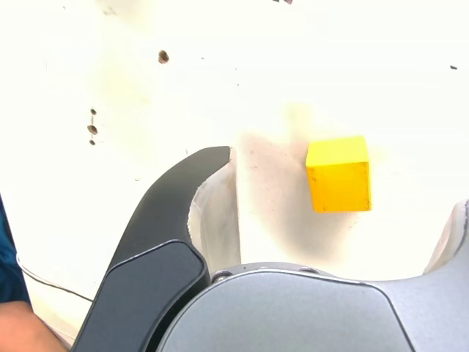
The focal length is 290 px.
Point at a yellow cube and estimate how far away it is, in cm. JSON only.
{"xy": [338, 174], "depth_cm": 19.3}
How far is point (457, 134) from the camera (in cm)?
19.3
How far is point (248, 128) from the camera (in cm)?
23.9
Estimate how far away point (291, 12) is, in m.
0.186
